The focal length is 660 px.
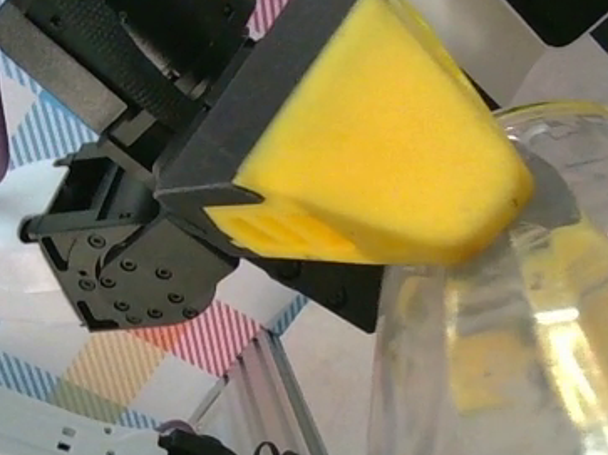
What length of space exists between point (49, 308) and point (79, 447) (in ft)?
0.567

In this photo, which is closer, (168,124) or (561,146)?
(561,146)

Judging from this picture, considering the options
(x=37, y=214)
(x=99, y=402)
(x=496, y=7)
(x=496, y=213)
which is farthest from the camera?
(x=99, y=402)

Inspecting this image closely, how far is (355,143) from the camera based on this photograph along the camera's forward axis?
9.2 cm

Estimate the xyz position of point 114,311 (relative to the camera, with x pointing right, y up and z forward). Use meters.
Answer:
(-0.078, -0.035, 0.271)

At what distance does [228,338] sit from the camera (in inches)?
30.68

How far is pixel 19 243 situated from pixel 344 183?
0.208 m

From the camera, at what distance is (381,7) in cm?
9.4

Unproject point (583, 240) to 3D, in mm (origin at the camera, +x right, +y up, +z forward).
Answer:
(35, -2, 81)

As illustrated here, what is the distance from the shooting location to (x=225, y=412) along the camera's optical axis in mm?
734

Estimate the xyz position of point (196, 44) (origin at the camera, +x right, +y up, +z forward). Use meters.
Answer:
(-0.033, 0.057, 0.210)

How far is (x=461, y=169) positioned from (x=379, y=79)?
1.7cm

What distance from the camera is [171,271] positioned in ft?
0.829

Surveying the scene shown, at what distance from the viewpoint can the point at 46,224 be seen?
260mm

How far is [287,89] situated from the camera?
9.9 cm

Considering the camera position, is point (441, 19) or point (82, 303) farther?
point (82, 303)

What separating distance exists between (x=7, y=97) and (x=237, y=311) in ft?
1.079

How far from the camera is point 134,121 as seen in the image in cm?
22.5

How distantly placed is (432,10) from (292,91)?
0.088 m

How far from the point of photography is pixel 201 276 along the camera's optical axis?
9.98 inches

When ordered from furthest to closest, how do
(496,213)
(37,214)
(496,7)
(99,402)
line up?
(99,402) → (37,214) → (496,7) → (496,213)

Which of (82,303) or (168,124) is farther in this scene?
(82,303)
